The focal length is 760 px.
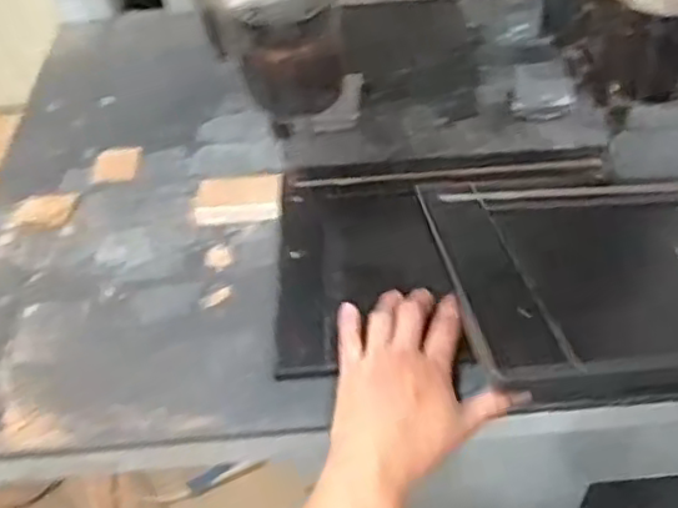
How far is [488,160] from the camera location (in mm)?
655

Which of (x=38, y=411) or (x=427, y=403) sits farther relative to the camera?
(x=38, y=411)

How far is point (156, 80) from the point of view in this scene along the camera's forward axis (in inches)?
31.03

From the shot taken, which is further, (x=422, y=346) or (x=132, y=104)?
(x=132, y=104)

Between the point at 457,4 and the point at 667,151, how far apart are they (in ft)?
1.109

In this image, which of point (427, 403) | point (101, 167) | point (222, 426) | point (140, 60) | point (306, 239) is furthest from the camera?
point (140, 60)

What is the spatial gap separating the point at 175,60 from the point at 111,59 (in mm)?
61

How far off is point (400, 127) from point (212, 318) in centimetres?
25.1

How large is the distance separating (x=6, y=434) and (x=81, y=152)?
0.962ft

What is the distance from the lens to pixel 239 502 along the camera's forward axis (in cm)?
126.9

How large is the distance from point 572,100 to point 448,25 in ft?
0.640

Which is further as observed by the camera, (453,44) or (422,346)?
(453,44)

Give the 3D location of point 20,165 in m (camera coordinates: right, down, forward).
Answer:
(-0.288, -0.079, 0.744)

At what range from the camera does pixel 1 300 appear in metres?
0.630

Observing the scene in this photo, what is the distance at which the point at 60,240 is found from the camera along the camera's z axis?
661 mm

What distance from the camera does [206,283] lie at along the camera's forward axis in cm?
61.7

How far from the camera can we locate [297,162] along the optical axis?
27.15 inches

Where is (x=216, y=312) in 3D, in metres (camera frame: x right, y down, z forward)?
(-0.093, 0.046, 0.596)

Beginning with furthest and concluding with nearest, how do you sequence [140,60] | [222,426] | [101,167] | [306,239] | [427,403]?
1. [140,60]
2. [101,167]
3. [306,239]
4. [222,426]
5. [427,403]

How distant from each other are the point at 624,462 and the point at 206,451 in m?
0.393

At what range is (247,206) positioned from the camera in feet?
2.155

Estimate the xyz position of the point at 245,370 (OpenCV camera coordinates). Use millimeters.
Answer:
(-67, 85, 557)

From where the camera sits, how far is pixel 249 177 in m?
0.661
